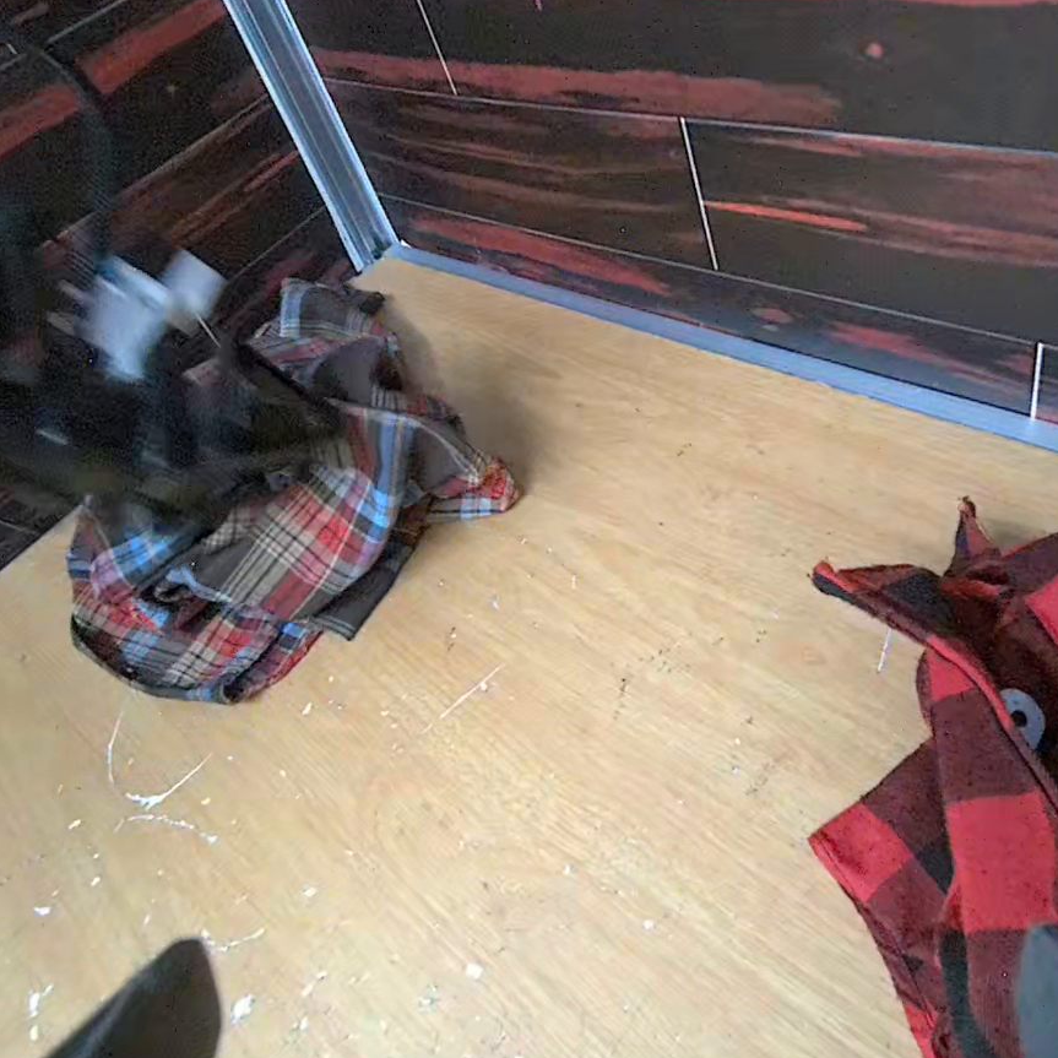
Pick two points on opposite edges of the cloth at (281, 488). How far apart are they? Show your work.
Real size ~ 28.1 cm
Edge pixels: (82, 649), (409, 386)
Size in pixels = sqrt((409 - 82)**2 + (649 - 386)**2) = 420 px
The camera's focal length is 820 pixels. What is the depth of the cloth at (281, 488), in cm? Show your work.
Depth = focal length * real size / size in pixels = 820 * 28.1 / 420 = 54.9 cm
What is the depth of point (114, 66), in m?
0.691
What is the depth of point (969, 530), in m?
0.400
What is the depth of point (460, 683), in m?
0.479
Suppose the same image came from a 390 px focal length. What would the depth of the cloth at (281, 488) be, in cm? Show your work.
Depth = focal length * real size / size in pixels = 390 * 28.1 / 420 = 26.1 cm
